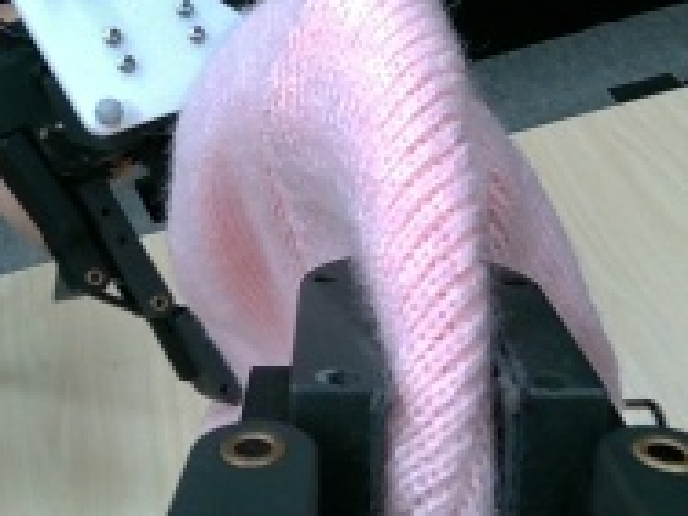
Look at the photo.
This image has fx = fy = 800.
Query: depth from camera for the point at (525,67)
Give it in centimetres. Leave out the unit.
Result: 159.5
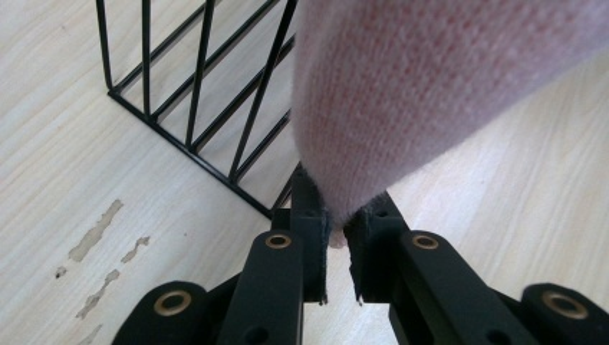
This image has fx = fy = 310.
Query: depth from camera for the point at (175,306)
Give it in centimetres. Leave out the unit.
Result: 5.9
